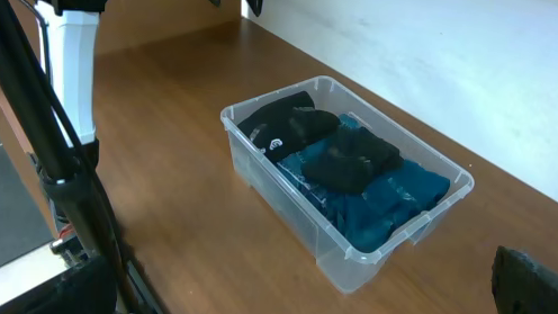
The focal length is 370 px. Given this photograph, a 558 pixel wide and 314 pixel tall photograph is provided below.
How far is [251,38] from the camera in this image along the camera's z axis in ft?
3.983

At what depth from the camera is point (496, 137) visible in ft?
2.664

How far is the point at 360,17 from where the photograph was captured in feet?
3.137

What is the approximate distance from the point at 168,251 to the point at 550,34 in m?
0.789

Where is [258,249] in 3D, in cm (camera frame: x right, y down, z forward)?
(-3.5, 15.7, 63.3)

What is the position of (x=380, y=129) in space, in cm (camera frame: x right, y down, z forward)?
(20.4, -5.4, 72.4)

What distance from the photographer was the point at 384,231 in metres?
0.558

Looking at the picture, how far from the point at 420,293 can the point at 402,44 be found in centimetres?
59.2

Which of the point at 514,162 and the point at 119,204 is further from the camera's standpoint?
the point at 514,162

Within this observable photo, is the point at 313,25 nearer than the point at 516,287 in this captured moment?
No

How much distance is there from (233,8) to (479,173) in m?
0.970

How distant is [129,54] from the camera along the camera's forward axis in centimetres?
107.9

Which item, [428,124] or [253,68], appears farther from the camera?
[253,68]

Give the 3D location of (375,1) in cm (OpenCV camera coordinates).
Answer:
(24.5, -39.5, 90.3)

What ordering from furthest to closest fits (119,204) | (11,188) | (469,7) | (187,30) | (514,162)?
(11,188) → (187,30) → (514,162) → (469,7) → (119,204)

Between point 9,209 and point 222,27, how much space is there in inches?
50.44

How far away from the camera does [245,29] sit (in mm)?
1263

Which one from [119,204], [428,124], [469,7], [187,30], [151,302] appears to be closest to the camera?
[151,302]

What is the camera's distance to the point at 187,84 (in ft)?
3.231

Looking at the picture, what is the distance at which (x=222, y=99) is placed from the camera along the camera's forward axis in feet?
3.111

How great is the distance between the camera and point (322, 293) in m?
0.583

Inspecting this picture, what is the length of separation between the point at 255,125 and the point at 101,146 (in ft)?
1.172

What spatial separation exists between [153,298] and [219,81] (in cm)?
61.6
